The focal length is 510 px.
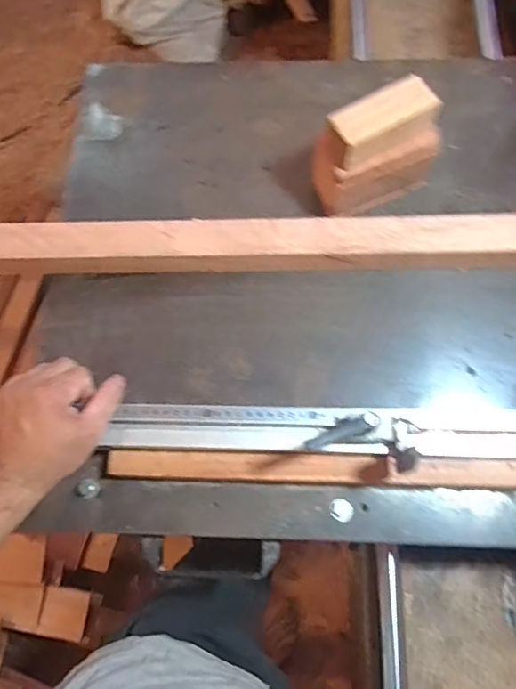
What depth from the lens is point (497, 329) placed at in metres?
0.54

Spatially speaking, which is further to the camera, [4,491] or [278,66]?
[278,66]

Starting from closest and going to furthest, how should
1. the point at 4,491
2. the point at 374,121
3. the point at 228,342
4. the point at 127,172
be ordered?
the point at 4,491, the point at 374,121, the point at 228,342, the point at 127,172

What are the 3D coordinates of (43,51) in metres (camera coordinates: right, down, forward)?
(-0.798, -1.089, 1.886)

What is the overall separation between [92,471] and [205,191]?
1.135 ft

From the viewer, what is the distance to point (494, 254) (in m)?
0.54

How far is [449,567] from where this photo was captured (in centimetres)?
59.4

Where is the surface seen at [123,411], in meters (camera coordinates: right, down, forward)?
(-0.131, 0.065, 0.492)

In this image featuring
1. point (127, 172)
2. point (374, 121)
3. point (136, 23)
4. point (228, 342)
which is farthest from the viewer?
point (136, 23)

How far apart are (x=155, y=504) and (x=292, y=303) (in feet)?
0.82

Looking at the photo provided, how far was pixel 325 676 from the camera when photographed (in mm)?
1193

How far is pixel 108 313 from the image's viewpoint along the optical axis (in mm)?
569

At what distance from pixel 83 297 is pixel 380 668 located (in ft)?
1.69

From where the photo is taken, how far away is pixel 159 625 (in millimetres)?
561

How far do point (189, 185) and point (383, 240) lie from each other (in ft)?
0.80

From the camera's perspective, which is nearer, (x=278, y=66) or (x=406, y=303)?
(x=406, y=303)

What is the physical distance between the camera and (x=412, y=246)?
0.54m

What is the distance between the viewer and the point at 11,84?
6.001 ft

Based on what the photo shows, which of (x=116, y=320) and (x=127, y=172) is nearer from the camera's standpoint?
(x=116, y=320)

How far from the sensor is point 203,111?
65.7 centimetres

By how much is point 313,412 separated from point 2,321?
130.1cm

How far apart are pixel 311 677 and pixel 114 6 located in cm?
207.1

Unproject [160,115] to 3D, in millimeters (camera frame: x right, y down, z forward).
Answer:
(-127, -299, 663)
